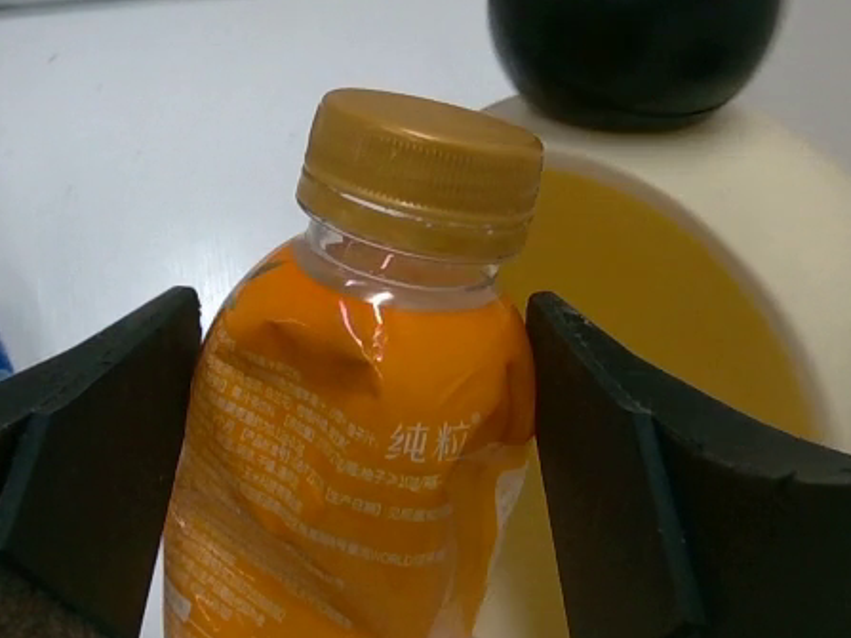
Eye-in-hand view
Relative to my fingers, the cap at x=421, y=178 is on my right.
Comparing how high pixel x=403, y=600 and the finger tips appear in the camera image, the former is lower.
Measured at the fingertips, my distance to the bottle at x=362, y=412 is 0.04 metres.
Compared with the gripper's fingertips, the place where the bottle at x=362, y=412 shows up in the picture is lower.
